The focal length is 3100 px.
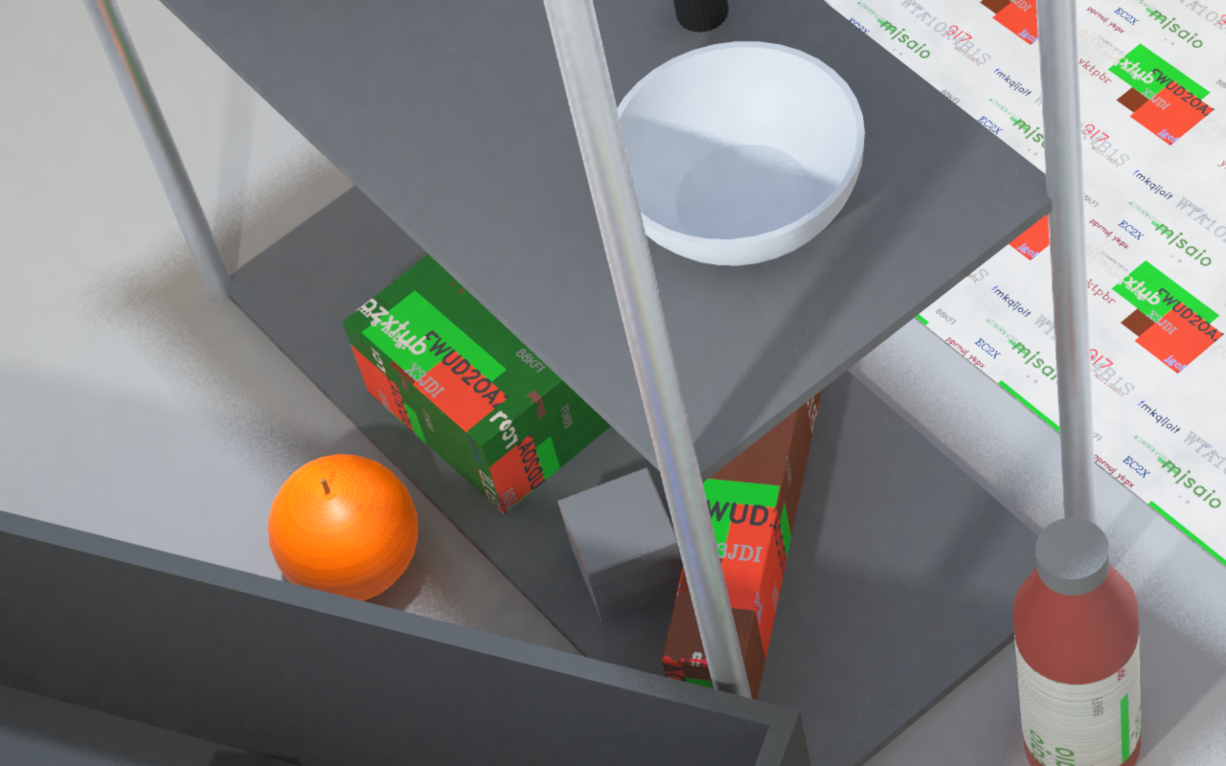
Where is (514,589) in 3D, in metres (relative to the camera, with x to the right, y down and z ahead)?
(-0.048, 0.100, 1.509)

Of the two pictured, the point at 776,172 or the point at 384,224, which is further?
the point at 384,224

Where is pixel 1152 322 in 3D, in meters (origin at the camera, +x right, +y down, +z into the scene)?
(0.465, -0.052, 2.673)

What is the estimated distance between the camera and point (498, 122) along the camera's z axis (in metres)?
1.284

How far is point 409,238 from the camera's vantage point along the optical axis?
1.635 metres

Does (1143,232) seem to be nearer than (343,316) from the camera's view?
No

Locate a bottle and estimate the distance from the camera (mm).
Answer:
[1078, 652], 1303 mm

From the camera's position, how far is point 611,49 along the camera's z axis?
129.7 cm

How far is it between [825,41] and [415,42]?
0.175 m

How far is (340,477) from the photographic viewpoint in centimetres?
148.1

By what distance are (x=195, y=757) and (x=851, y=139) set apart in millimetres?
479

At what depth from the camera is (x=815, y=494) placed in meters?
1.506

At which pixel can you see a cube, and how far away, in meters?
(624, 544), 1.452 meters

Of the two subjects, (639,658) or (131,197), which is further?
(131,197)

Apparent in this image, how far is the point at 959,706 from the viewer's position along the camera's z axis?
4.713 ft

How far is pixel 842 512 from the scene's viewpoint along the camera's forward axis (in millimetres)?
1498

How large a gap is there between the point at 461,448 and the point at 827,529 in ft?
0.596

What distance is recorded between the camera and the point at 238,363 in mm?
1613
